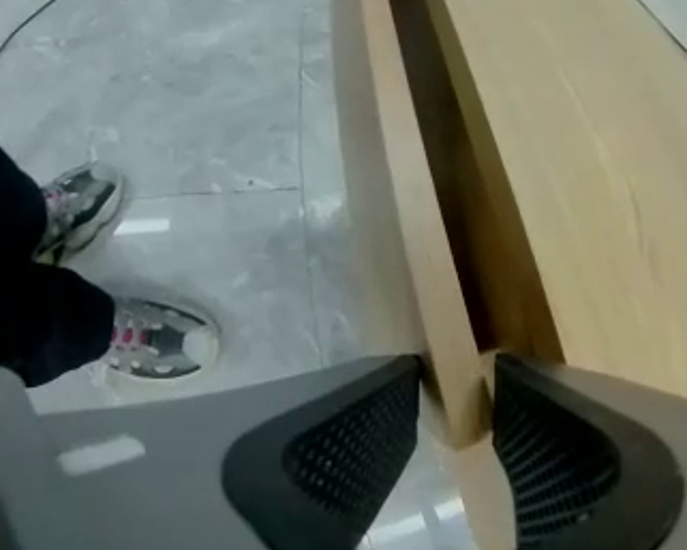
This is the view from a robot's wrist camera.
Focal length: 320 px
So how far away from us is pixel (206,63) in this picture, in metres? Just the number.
0.598
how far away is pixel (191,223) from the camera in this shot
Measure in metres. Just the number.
0.540
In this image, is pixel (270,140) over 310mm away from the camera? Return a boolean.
true
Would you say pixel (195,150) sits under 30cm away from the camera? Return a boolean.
false
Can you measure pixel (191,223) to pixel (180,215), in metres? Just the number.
0.025
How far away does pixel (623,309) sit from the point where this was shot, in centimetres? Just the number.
8.5
